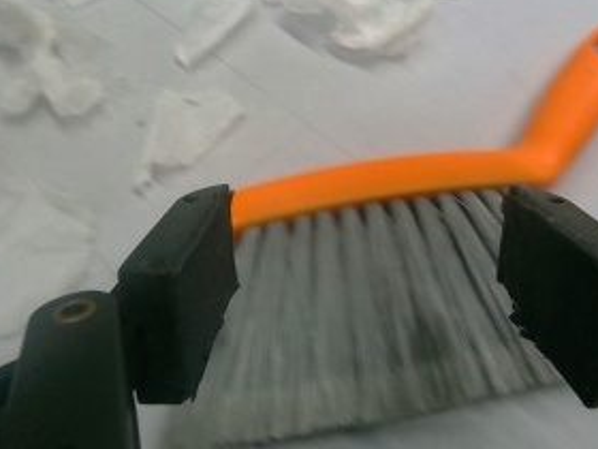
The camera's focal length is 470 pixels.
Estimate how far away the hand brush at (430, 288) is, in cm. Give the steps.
Physical size ≈ 7.6 cm
Edge pixels: (374, 163), (480, 396)
Size in pixels = √((480 − 374)² + (396 − 163)²) = 256 px
Distance from the camera = focal length × physical size / size in pixels = 470 × 7.6 / 256 = 14.0 cm
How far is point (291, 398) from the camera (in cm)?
12.4
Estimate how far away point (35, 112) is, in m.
0.19
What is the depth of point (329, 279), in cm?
13.7
